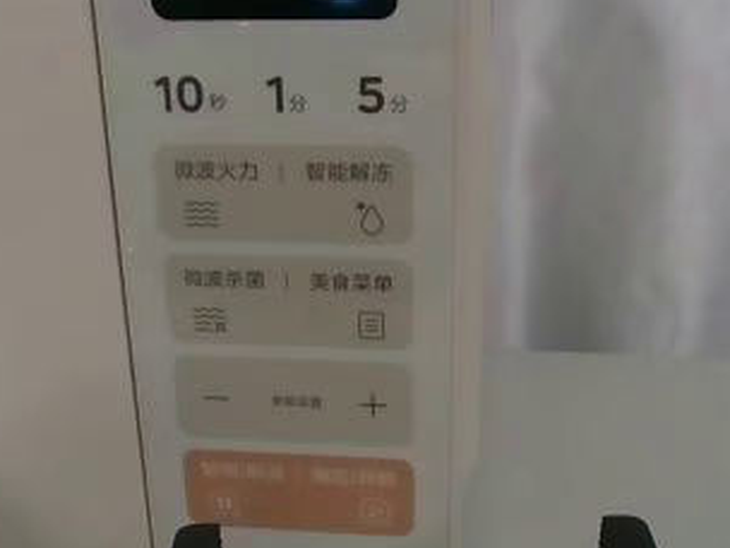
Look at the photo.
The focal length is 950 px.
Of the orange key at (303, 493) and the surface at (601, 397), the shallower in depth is the orange key at (303, 493).
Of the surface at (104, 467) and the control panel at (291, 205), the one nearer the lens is the control panel at (291, 205).
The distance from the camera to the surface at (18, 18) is two hundred six millimetres.
